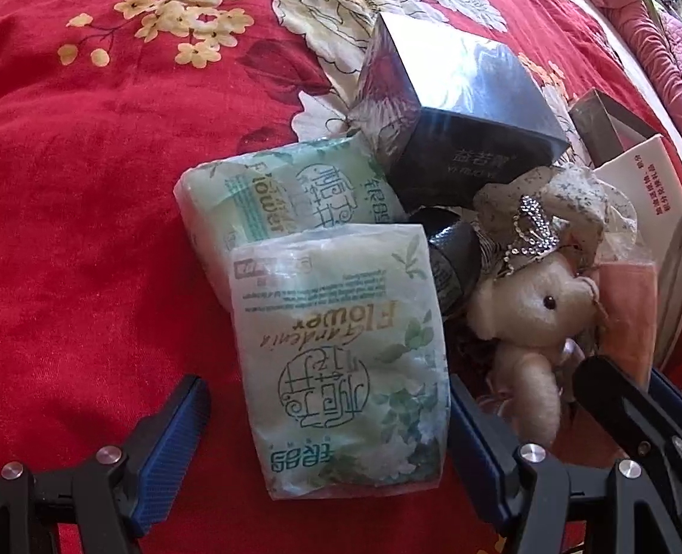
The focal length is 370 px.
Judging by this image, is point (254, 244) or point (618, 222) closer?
point (254, 244)

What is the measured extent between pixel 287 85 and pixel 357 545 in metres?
0.214

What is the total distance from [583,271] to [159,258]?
158 mm

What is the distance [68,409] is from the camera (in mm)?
96

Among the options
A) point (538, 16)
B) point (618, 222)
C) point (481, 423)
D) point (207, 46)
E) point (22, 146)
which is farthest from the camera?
point (538, 16)

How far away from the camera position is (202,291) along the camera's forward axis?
0.127 meters

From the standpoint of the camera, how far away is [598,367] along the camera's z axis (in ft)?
0.327

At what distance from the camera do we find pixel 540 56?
0.925ft

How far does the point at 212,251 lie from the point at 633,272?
0.475ft

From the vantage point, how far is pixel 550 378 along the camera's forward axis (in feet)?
0.357

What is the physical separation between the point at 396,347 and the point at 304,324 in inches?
0.96

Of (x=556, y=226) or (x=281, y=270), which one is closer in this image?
(x=281, y=270)

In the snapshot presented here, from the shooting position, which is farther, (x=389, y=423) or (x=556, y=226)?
(x=556, y=226)

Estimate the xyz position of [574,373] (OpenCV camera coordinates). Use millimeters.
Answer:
(85, 34, 110)

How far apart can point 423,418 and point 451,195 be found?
9.9cm

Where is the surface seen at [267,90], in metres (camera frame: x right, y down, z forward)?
(-0.037, -0.095, 0.167)

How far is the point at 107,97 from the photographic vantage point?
13.4cm

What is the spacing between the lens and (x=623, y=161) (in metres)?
0.161

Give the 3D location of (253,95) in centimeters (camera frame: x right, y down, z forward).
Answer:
(-4.2, -9.1, 16.2)

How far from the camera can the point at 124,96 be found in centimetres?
13.6

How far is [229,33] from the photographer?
0.552ft

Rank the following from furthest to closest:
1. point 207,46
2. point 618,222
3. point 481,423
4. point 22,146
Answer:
1. point 207,46
2. point 618,222
3. point 22,146
4. point 481,423

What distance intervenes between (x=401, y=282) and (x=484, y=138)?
0.073 metres
